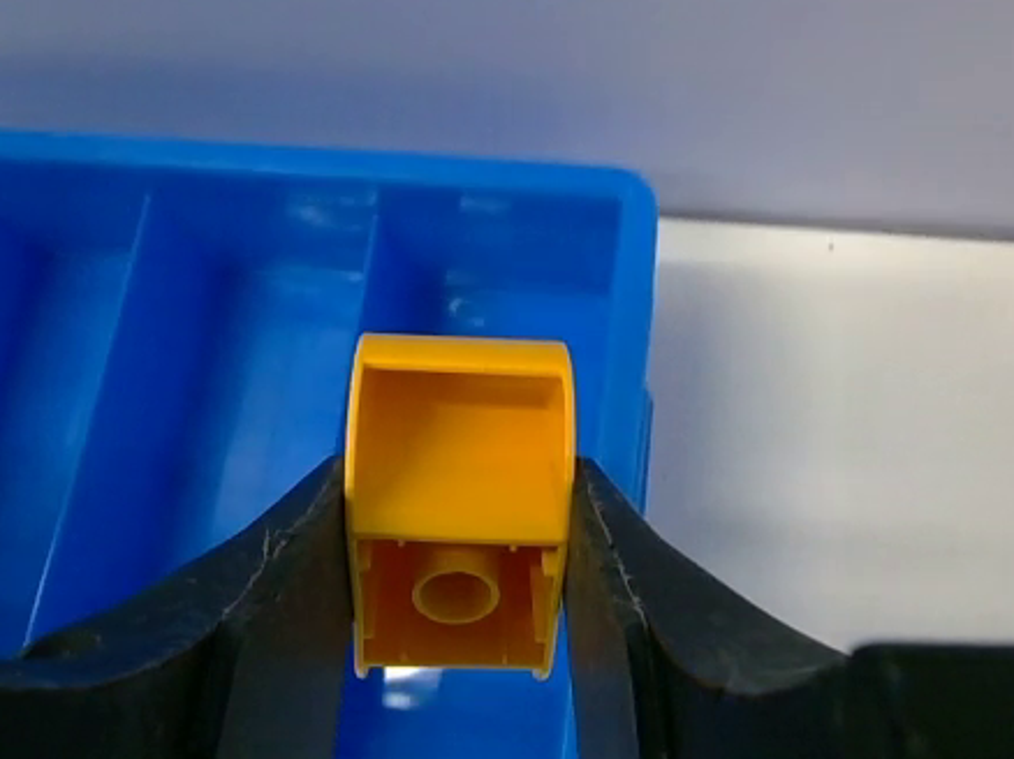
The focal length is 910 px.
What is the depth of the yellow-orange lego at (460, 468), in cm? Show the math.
Real span ≈ 5.2 cm
Edges: (457, 666), (462, 337)
Span in the image = √((462 − 457)² + (666 − 337)²) = 329 px
Distance = focal length × real span / span in the image = 910 × 5.2 / 329 = 14.4 cm
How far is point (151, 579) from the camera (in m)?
0.331
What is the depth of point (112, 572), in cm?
30.6
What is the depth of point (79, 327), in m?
0.370
